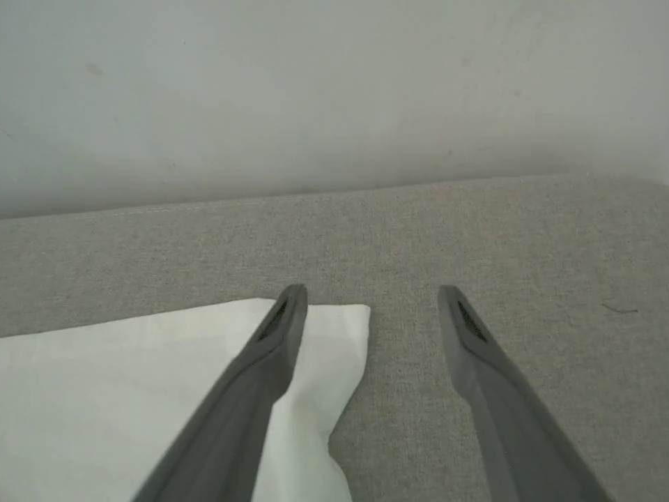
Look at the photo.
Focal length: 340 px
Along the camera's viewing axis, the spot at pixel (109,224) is 27.5 centimetres out.
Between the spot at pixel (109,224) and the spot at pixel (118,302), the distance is 7.4 centimetres.
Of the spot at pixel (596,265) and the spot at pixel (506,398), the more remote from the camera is the spot at pixel (596,265).
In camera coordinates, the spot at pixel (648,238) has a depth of 21.5 centimetres.
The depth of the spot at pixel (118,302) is 23.5 centimetres.
